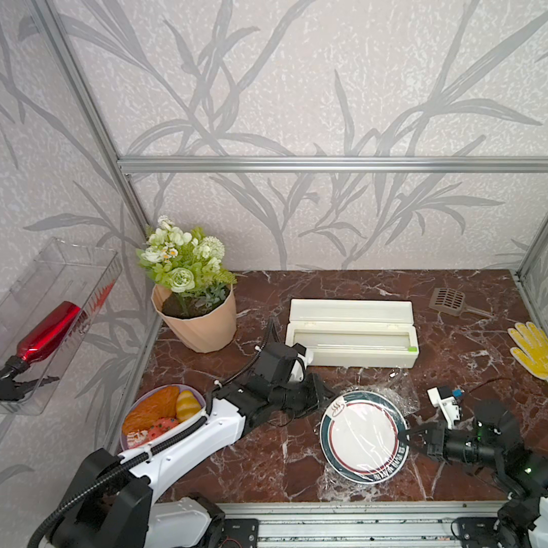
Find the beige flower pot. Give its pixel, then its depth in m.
(213, 331), 0.917 m
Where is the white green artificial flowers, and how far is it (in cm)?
(184, 265), 85.6 cm
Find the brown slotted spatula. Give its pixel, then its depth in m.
(451, 302), 1.122 m
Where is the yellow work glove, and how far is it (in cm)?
(538, 356), 102.4 cm
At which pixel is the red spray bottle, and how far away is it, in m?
(58, 325), 0.655 m
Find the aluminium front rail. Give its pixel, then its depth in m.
(329, 533), 0.763 m
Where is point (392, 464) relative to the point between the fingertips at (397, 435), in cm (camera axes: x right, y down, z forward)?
-1.6, 4.5, -3.1
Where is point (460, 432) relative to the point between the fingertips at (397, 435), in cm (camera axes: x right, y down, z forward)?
10.7, -2.7, -6.2
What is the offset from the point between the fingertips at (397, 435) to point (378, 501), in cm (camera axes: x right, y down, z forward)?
-3.4, 15.7, 4.1
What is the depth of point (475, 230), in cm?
115.7
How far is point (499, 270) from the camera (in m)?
1.261
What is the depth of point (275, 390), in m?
0.669
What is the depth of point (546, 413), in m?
0.930
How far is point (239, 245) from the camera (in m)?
1.190
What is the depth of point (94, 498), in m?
0.462
